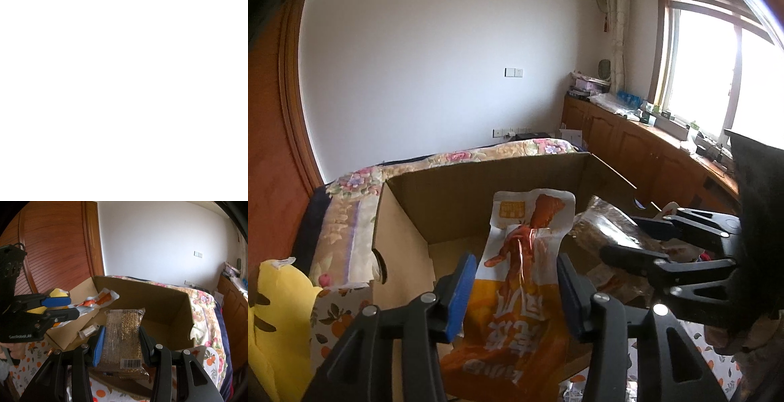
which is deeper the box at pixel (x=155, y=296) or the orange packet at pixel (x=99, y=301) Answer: box
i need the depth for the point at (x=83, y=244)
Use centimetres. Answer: 81.9
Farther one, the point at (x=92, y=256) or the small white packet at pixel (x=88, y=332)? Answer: point at (x=92, y=256)
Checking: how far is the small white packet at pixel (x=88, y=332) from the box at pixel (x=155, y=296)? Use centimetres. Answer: 21.4
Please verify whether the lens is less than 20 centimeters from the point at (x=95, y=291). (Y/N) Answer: N
